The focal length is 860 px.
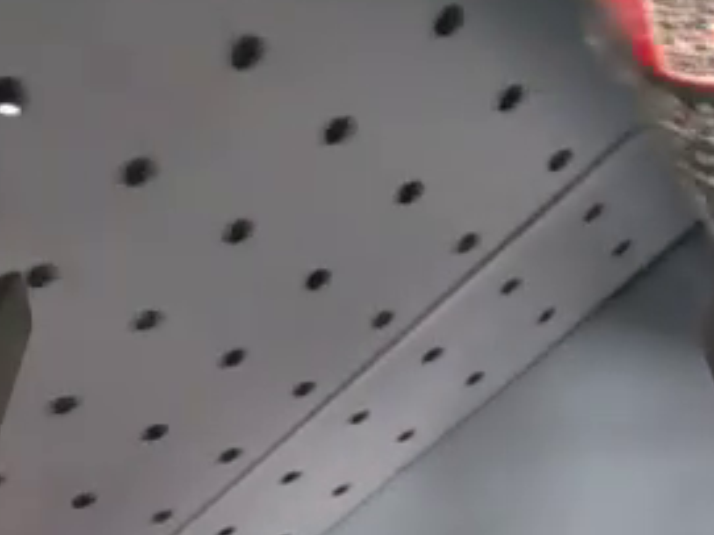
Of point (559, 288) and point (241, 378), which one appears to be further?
point (559, 288)

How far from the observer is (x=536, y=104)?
0.558 ft

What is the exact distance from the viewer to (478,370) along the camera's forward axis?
0.749 feet

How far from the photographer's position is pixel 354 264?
0.177m

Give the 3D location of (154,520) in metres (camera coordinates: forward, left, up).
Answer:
(0.208, 0.051, -0.063)

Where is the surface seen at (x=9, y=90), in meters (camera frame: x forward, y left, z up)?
(0.116, 0.047, 0.024)

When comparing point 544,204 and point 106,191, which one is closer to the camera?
point 106,191

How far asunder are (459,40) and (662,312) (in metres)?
0.110

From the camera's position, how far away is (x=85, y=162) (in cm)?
13.0

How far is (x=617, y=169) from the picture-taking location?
0.198 m

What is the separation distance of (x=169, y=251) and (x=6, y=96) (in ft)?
0.138

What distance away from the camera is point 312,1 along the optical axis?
0.132 m

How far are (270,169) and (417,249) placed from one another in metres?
0.045

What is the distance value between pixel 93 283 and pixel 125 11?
0.049m

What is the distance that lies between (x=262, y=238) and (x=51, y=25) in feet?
0.188

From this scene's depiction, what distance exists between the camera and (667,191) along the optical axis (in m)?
0.215

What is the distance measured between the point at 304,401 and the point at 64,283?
0.247 ft

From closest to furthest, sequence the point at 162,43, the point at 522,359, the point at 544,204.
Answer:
the point at 162,43
the point at 544,204
the point at 522,359

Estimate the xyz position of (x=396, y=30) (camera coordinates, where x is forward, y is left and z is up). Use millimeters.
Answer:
(143, -6, 37)

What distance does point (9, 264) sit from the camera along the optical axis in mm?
135

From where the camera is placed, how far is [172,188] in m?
0.141

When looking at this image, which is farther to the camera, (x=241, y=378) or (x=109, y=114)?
(x=241, y=378)

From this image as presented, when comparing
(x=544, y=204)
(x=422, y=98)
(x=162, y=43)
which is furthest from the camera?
(x=544, y=204)
